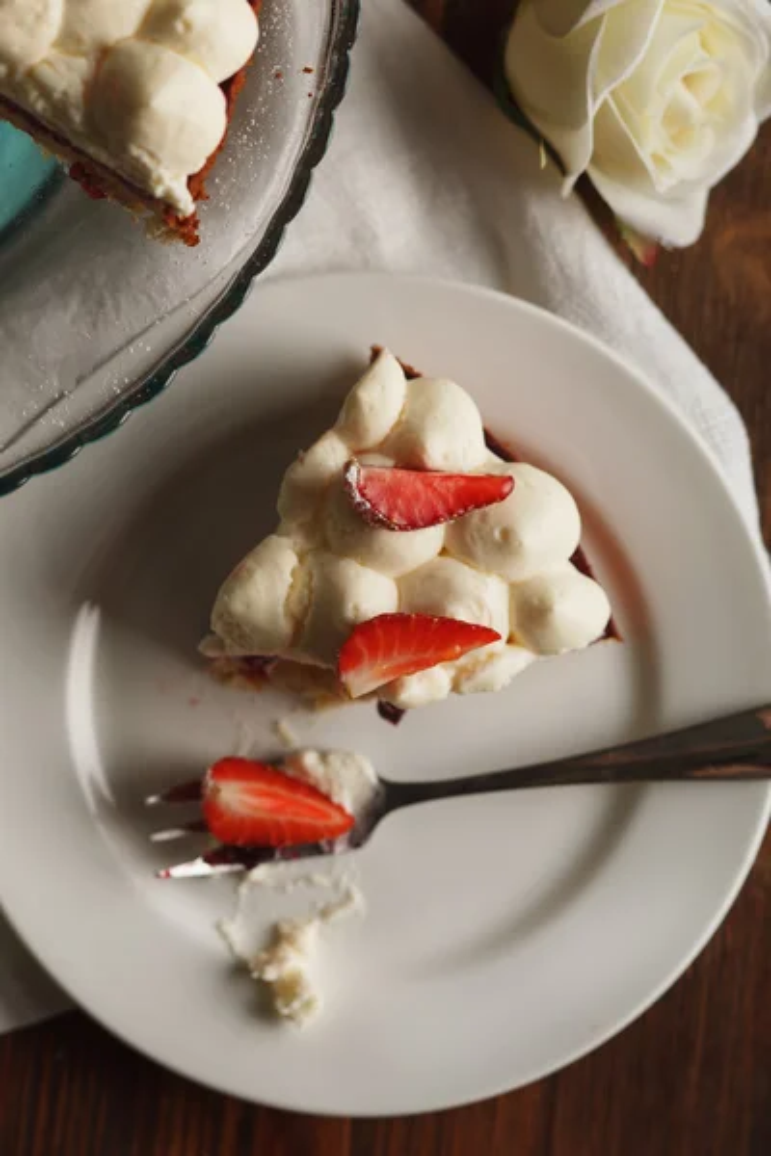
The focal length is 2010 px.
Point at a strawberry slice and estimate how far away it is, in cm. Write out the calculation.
Location: (419, 494)
Edge pixels: (345, 492), (507, 494)
Size in the image = √((507 - 345)² + (494 - 492)²) = 162 px
True size ≈ 4.0 cm
Distance from the camera = focal length × true size / size in the image = 2010 × 4.0 / 162 = 49.6 cm
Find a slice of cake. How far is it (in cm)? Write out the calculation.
Location: (407, 559)
Edge pixels: (214, 617), (577, 509)
Size in the image = √((577 - 214)² + (617 - 509)²) = 379 px
True size ≈ 9.4 cm
Distance from the camera = focal length × true size / size in the image = 2010 × 9.4 / 379 = 49.9 cm
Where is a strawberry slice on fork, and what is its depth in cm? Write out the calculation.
Location: (266, 808)
Edge pixels: (203, 792), (351, 827)
Size in the image = √((351 - 203)² + (827 - 792)²) = 152 px
True size ≈ 4.0 cm
Distance from the camera = focal length × true size / size in the image = 2010 × 4.0 / 152 = 52.9 cm
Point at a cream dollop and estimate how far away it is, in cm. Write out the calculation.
Location: (157, 112)
Edge pixels: (114, 47), (195, 172)
Size in the image = √((195 - 114)² + (172 - 47)²) = 149 px
True size ≈ 3.2 cm
Distance from the camera = focal length × true size / size in the image = 2010 × 3.2 / 149 = 43.2 cm
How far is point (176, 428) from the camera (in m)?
0.527
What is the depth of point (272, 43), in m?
0.456
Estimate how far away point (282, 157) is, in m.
0.454
